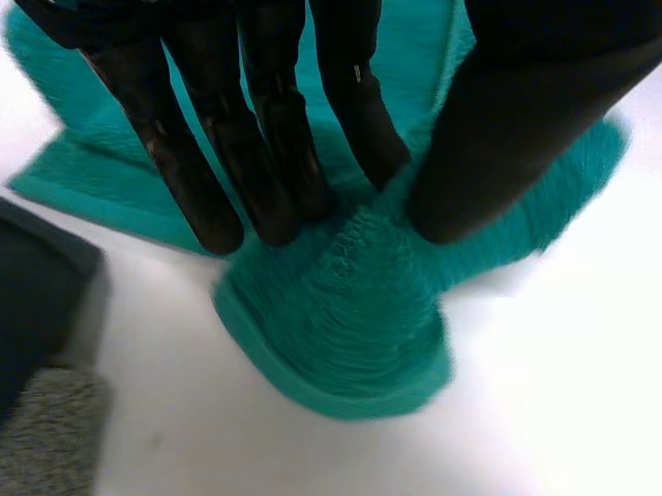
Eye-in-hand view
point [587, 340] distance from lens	15.3 centimeters
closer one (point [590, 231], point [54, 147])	point [590, 231]
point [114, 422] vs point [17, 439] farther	point [114, 422]
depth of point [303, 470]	14.4 centimeters
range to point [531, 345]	15.3 centimeters
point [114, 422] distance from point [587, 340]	18.7 centimeters
